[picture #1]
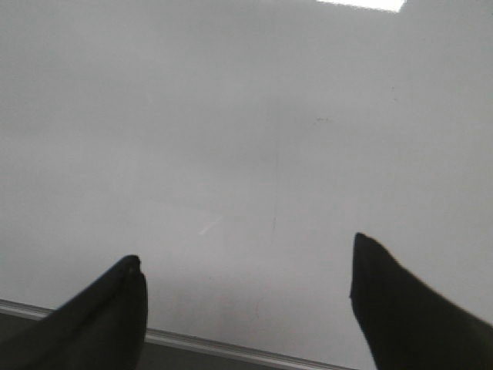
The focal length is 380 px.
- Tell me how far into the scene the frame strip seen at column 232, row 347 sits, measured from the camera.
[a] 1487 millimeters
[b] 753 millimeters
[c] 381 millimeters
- [c] 381 millimeters
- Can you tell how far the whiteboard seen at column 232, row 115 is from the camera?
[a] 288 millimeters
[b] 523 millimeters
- [a] 288 millimeters
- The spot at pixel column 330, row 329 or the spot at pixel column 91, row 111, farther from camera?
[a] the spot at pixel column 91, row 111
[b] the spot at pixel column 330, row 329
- [b] the spot at pixel column 330, row 329
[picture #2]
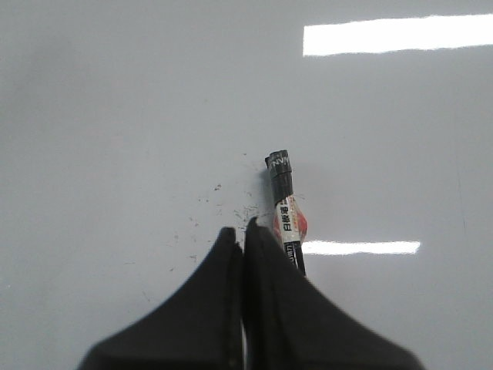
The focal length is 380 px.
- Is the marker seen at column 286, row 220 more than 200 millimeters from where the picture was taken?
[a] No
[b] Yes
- [b] Yes
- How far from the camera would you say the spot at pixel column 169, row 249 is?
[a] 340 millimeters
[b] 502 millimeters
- [a] 340 millimeters
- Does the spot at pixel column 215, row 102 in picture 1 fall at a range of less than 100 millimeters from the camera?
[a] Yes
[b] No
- [b] No
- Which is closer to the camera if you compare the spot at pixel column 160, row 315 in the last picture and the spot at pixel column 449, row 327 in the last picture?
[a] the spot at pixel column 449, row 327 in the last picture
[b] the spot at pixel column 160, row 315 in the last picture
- [b] the spot at pixel column 160, row 315 in the last picture
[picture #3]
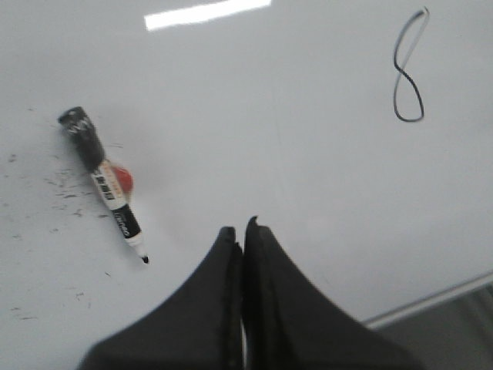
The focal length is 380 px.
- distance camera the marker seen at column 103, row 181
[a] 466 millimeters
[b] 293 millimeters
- [b] 293 millimeters
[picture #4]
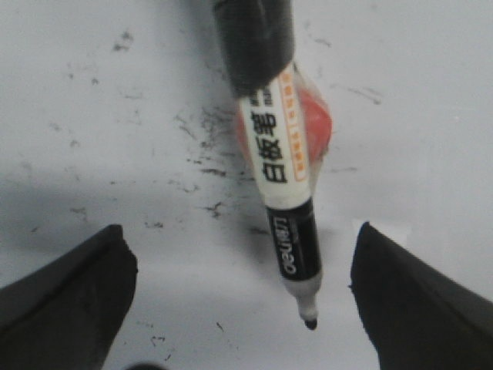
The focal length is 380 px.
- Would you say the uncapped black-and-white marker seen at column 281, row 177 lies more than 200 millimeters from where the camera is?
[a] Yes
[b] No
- [b] No
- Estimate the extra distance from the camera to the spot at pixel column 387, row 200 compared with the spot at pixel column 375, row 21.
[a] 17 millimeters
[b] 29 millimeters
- [b] 29 millimeters
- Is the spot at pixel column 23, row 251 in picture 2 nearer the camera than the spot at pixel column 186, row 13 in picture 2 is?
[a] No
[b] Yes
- [b] Yes
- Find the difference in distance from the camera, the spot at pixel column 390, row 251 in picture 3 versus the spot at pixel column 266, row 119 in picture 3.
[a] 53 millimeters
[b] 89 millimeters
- [b] 89 millimeters
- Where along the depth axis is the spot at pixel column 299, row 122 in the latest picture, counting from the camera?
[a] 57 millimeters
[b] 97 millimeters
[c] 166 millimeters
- [b] 97 millimeters
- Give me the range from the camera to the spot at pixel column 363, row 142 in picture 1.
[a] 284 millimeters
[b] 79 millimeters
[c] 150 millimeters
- [a] 284 millimeters
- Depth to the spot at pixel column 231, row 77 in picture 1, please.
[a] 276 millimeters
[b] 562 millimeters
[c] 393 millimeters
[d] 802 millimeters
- [a] 276 millimeters
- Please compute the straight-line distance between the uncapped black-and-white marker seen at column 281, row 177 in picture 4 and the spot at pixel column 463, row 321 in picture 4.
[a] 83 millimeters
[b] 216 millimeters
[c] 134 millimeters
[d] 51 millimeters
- [d] 51 millimeters
